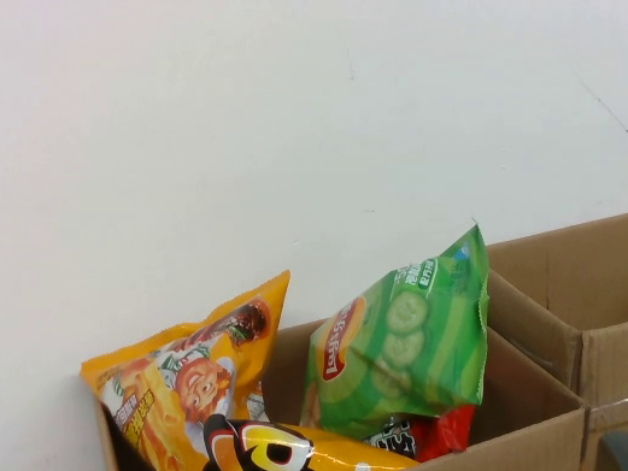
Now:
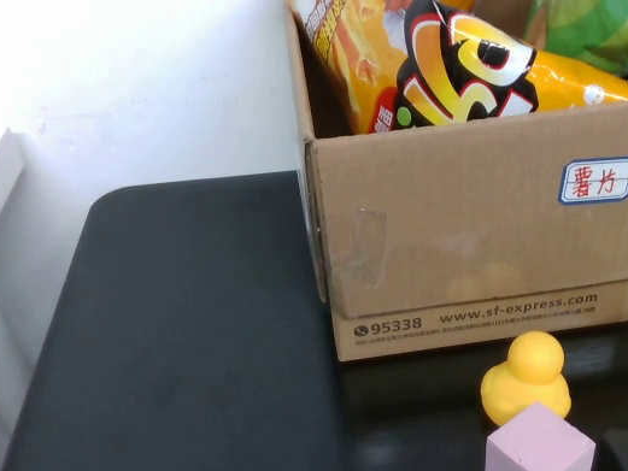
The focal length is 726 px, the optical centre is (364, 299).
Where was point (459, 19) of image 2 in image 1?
[249, 429]
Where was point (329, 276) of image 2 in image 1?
out of view
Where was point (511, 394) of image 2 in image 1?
out of view
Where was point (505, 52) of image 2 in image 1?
[288, 449]
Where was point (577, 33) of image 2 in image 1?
[344, 409]
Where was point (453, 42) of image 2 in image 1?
[246, 449]
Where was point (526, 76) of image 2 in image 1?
[308, 465]
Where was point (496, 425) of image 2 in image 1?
out of view
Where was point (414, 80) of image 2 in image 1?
out of view
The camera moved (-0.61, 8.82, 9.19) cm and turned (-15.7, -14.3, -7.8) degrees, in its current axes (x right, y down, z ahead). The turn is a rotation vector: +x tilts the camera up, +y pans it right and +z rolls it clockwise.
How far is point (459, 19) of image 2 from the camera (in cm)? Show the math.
In image 1: (249, 429)
Lens distortion: small
Without the rotation = (249, 429) rotated by (15.7, 14.3, 7.8) degrees = (429, 224)
Parallax in y = 224 - 19 = 205 px
Pixels from centre = 224 - 299 = -75 px
Depth = (focal length * move down - pixels from centre * move ahead) / parallax = (726 * 8.82 - (-75) * 9.19) / 205 = (6403.32 - (-689.25)) / 205 = 7092.57 / 205 = 34.6 cm
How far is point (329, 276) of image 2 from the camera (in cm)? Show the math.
In image 1: out of view, so can't triangulate
Estimated depth ~ 39.9 cm
